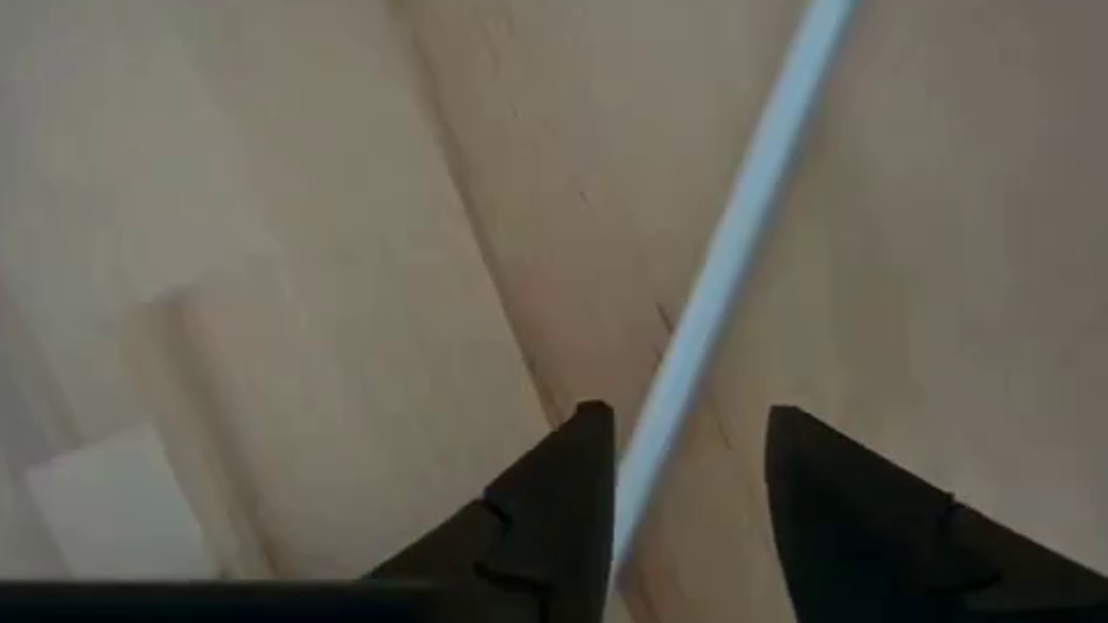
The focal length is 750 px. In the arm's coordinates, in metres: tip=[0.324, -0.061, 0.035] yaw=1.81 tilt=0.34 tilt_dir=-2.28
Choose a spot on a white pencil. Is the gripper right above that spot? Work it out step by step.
White pencil: at (737, 220)
Spot straight below the gripper: (732, 395)
Error right in the image ≈ 0.001 m
Error up in the image ≈ 0.036 m
Image right, in the arm's axes = (cos(yaw), sin(yaw)) = (cos(1.81), sin(1.81)) = (-0.237, 0.972)
Image up, in the arm's axes = (-sin(yaw), cos(yaw)) = (-0.972, -0.237)
Move = error right * image right + error up * image up = 0.001 * (-0.237, 0.972) + 0.036 * (-0.972, -0.237) = (-0.035, -0.008) m
Goal = tip + move = (0.324, -0.061) + (-0.035, -0.008) = (0.289, -0.069) m
Length of the move = sqrt((-0.035)^2 + (-0.008)^2) = 0.036 m
Lined up (within 0.02 m)? 0.036 >= 0.02, so no
